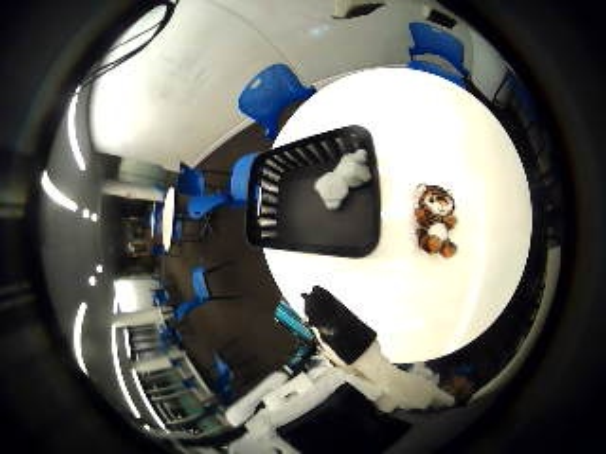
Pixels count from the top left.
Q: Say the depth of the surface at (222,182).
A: Around 226.9 cm
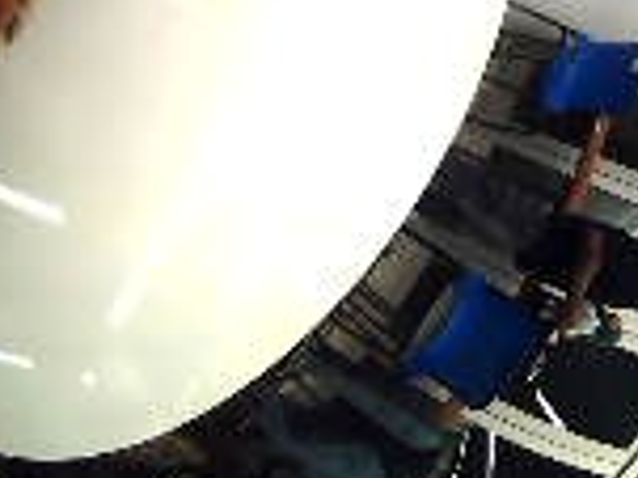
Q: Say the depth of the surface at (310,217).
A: Around 28.2 cm
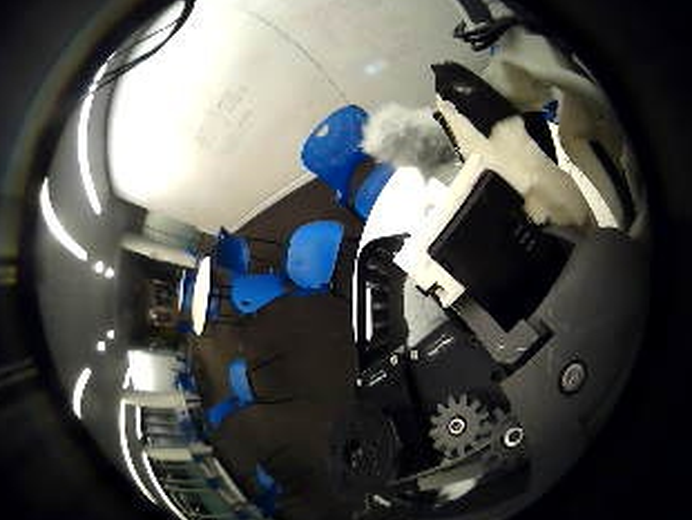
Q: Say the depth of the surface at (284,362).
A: Around 168.0 cm
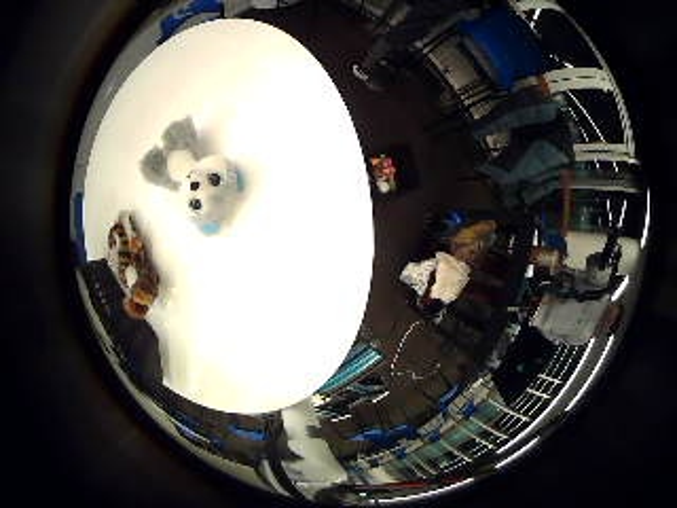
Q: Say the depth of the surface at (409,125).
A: Around 119.2 cm
